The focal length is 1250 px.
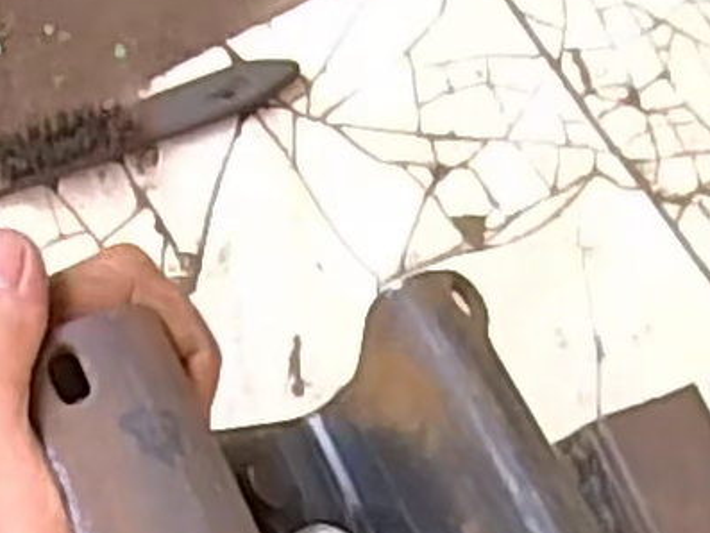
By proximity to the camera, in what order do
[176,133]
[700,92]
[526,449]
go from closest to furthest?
[526,449] < [176,133] < [700,92]

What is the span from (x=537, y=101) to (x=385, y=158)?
12.1cm

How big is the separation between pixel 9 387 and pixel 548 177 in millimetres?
699

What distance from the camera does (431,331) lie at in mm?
331

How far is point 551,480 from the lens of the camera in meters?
0.32

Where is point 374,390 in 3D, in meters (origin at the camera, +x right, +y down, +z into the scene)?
(0.005, 0.033, 0.339)

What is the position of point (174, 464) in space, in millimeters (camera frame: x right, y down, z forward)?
(-32, 35, 221)

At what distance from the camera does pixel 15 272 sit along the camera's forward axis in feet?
0.75

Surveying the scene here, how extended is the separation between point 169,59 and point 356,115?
0.444 ft

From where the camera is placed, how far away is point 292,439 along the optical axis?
1.134 feet

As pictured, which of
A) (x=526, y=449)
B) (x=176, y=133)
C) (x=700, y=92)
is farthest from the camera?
(x=700, y=92)

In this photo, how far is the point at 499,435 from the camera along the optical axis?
12.57 inches

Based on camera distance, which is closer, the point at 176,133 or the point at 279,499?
the point at 279,499

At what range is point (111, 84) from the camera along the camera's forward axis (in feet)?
2.75

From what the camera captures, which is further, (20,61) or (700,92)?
(700,92)

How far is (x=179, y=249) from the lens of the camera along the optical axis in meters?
0.81

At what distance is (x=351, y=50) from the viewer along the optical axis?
2.877 feet

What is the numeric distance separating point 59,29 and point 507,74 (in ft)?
1.04

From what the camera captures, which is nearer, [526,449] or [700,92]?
[526,449]

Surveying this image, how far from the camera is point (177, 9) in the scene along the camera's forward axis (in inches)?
34.12

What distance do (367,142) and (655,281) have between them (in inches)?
8.34

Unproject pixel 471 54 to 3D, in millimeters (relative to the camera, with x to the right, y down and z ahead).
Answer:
(81, -150, 900)

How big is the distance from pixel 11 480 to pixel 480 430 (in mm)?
142
